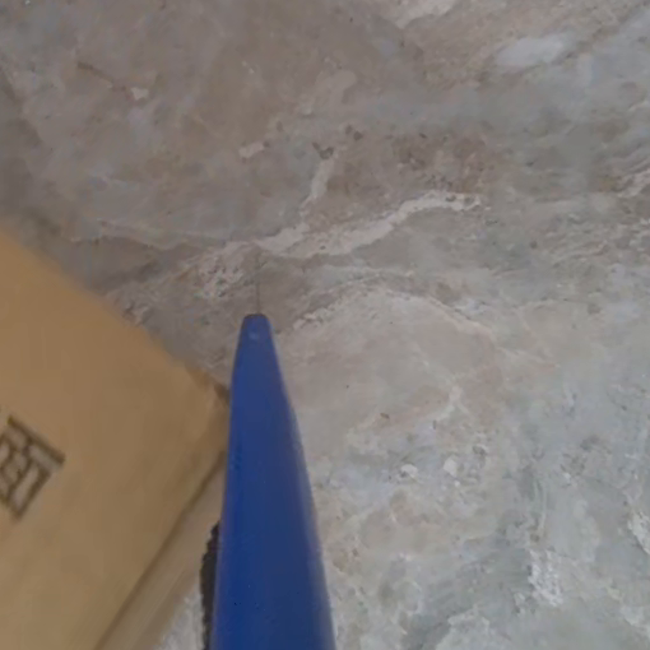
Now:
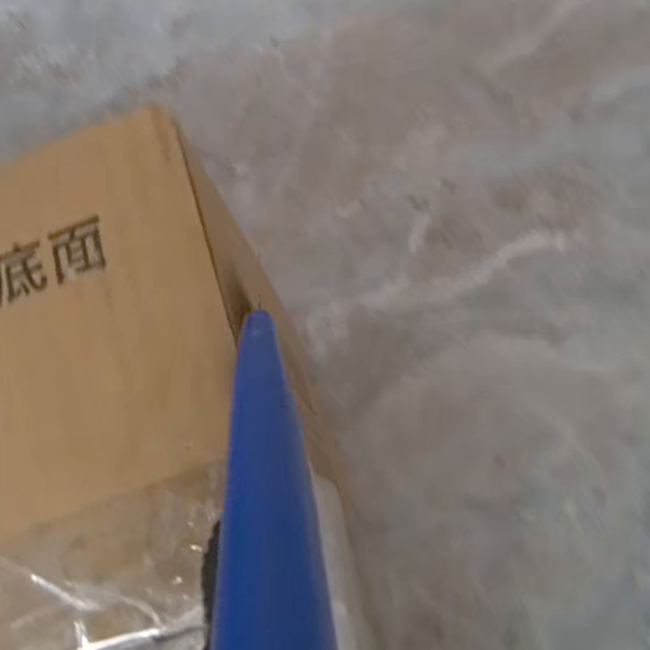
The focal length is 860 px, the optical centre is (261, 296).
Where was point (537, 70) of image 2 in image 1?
[448, 29]
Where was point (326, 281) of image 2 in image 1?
[222, 220]
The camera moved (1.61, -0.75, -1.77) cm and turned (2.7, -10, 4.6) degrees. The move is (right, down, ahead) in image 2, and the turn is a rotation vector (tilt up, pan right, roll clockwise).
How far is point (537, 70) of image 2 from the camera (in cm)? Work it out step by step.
In image 1: (448, 29)
Lens distortion: small, but non-square pixels can throw off triangulation
Estimated depth: about 37.9 cm
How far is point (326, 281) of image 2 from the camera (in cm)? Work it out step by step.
In image 1: (222, 220)
Lens distortion: small
Corrected for the turn = (222, 220) rotated by (-2.7, 10, -4.6) degrees = (368, 258)
Disparity in x = 368 - 326 = 42 px
Pixels from centre = 368 - 261 = 107 px
Depth = (focal length * move right - pixels from centre * move ahead) / disparity = (860 * 1.61 - 107 * (-1.77)) / 42 = (1384.6 - (-189.39)) / 42 = 1573.99 / 42 = 37.5 cm
